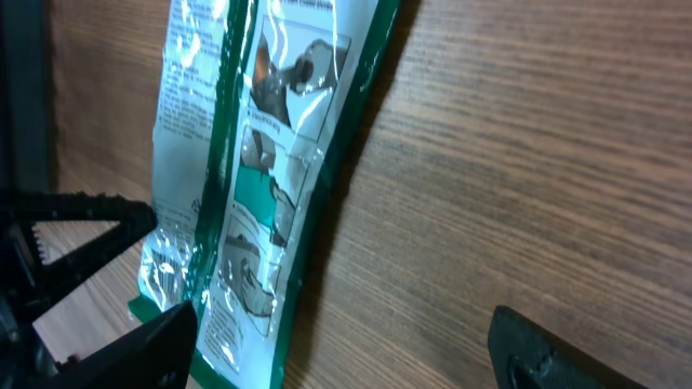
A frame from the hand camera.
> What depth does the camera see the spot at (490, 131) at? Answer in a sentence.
The spot at (490, 131) appears at a camera distance of 11.2 centimeters.
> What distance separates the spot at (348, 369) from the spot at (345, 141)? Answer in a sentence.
The segment joining the spot at (348, 369) and the spot at (345, 141) has a length of 10.4 centimeters.
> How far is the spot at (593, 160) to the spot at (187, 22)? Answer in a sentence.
The vector from the spot at (593, 160) to the spot at (187, 22) has a length of 18.4 centimeters.
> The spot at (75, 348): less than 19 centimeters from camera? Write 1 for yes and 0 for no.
0
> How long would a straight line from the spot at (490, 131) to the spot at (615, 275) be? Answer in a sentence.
The actual distance between the spot at (490, 131) and the spot at (615, 275) is close to 5.4 centimeters.
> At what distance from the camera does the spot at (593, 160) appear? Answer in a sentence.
The spot at (593, 160) lies at roughly 9.7 centimeters from the camera.
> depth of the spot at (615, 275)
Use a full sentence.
The distance from the camera to the spot at (615, 275) comes out to 9.7 centimeters.
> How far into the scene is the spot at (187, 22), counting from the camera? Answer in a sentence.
From the viewpoint of this photo, the spot at (187, 22) is 17.5 centimeters away.
